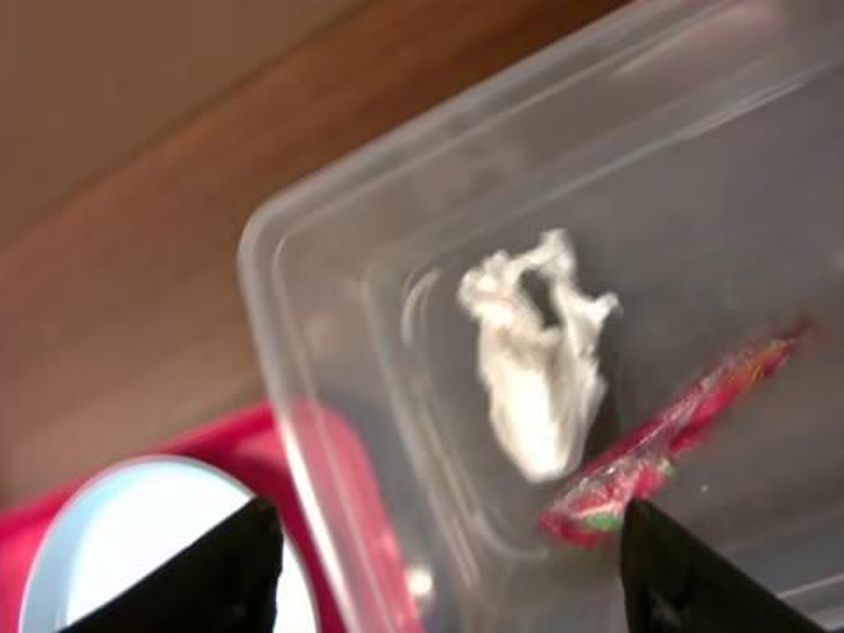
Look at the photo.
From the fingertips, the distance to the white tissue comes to 15.6 cm.
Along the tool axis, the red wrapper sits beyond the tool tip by 11.5 cm.
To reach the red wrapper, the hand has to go right.
